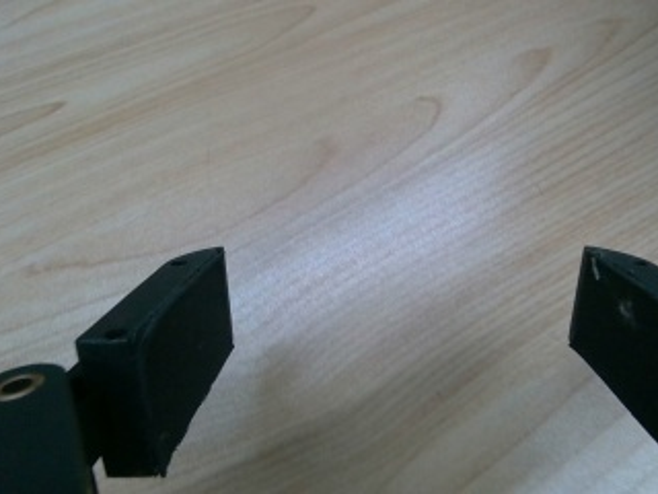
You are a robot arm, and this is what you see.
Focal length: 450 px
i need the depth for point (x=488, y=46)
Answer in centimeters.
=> About 16.7 centimetres.
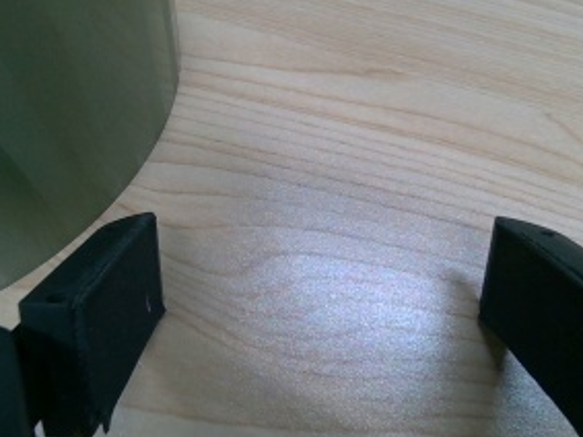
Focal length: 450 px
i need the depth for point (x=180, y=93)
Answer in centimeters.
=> About 13.3 centimetres.
